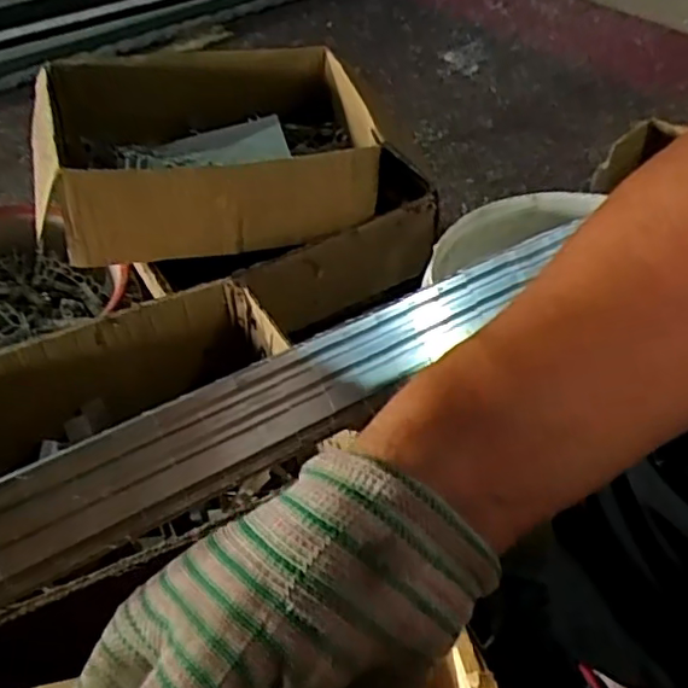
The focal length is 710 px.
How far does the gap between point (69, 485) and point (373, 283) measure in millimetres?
617

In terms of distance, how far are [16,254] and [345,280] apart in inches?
18.42

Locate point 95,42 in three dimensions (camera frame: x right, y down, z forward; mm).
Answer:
(-647, -785, 1858)

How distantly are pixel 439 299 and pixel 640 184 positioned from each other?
25.5 centimetres

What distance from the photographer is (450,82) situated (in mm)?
1666

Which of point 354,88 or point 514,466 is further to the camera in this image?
point 354,88

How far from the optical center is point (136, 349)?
77.0 cm

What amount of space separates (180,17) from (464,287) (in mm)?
1774

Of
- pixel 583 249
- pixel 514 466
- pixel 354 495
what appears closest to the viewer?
pixel 354 495

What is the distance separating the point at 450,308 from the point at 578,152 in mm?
1022

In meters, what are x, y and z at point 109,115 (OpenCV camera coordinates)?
(-0.323, -0.314, 0.979)

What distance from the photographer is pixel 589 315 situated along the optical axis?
242 mm

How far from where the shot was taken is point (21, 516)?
0.404 metres

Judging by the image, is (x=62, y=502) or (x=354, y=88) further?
(x=354, y=88)

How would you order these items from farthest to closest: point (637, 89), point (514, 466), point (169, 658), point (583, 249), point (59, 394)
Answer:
1. point (637, 89)
2. point (59, 394)
3. point (583, 249)
4. point (514, 466)
5. point (169, 658)

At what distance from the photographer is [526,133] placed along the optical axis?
4.769 ft

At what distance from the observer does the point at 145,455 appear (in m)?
0.432

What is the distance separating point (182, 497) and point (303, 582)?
281 millimetres

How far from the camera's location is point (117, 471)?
42.5 centimetres

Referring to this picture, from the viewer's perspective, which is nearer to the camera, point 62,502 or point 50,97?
point 62,502

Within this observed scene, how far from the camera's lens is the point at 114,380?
30.62 inches

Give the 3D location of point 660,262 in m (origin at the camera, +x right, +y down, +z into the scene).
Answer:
(0.109, -0.028, 0.246)

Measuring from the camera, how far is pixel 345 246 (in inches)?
35.28
